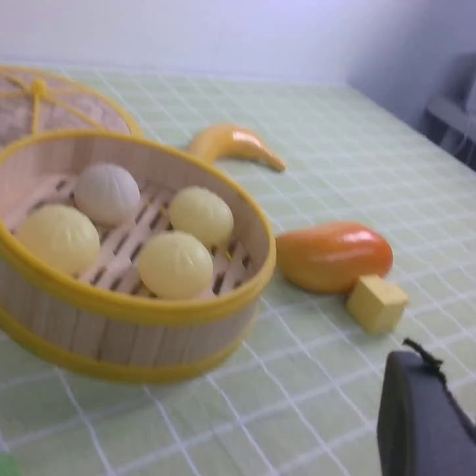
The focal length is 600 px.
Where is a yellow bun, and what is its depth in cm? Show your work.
Pixel: (57, 233)
Opposite edges: (31, 214), (94, 261)
Apparent span = sqrt((94 - 31)^2 + (261 - 214)^2) = 79 px
Real span ≈ 5.4 cm
Depth = focal length * real span / apparent span = 600 * 5.4 / 79 = 41.0 cm
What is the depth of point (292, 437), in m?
0.41
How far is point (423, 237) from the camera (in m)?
0.75
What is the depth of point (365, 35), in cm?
113.9
